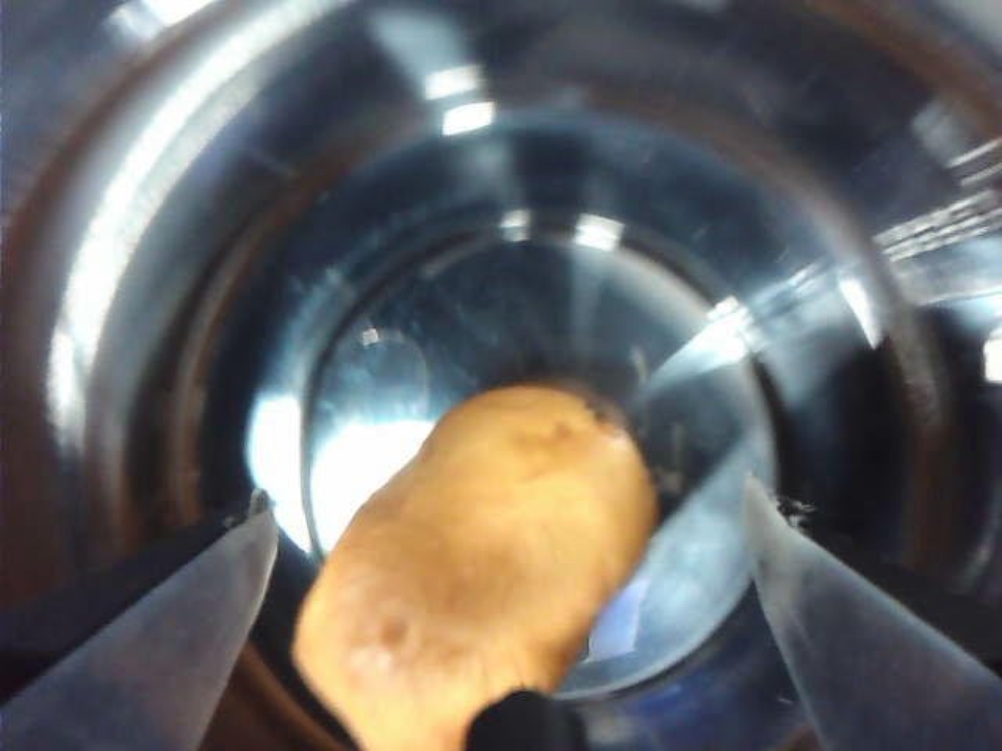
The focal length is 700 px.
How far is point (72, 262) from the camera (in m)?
0.153
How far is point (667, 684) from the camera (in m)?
0.198
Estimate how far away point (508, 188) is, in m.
0.194
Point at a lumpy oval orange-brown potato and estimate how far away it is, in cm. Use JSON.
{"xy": [461, 590], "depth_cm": 12.8}
